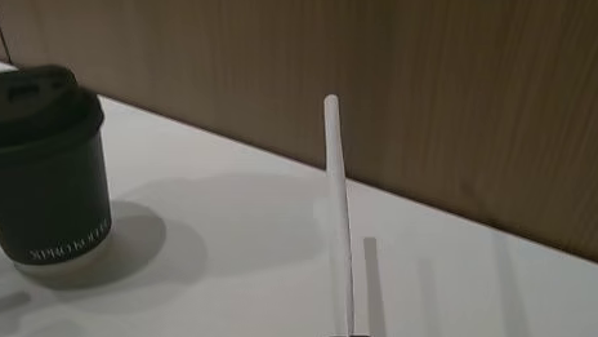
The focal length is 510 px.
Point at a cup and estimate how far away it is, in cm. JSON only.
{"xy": [17, 134], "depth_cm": 24.9}
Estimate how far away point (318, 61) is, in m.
0.370
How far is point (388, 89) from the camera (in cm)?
35.3
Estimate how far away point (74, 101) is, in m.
0.269
